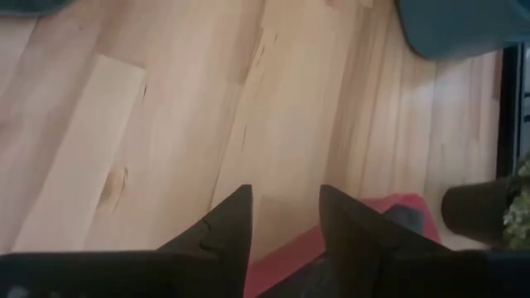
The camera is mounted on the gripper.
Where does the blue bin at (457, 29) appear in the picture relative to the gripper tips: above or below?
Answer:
Above.
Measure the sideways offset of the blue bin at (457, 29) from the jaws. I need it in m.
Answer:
0.217 to the right
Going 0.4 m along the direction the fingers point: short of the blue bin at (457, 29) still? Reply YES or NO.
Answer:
NO.
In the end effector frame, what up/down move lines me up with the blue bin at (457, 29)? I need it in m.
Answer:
0.079 up
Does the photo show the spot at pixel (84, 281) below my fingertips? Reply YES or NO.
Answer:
YES.
